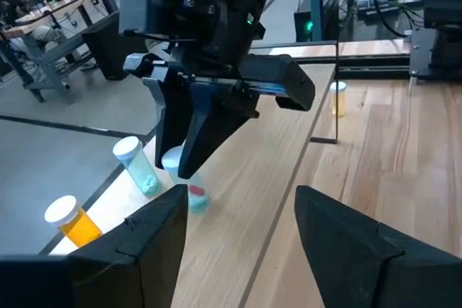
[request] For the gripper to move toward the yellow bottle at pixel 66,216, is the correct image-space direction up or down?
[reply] Down
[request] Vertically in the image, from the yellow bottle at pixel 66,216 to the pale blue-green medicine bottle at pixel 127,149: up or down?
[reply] Up
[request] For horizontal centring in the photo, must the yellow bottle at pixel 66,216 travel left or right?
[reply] Right
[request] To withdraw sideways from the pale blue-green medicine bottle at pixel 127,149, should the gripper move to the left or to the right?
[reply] Right
